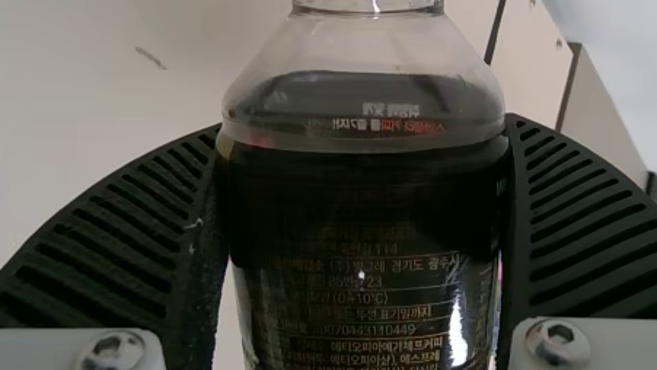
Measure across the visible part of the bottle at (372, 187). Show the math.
Real size ≈ 5.4 cm
Edges: (220, 187), (503, 187)
Size in the image = 503 − 220 = 283 px
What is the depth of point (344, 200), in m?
0.098
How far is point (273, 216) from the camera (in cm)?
10.1
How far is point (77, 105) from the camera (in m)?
0.311
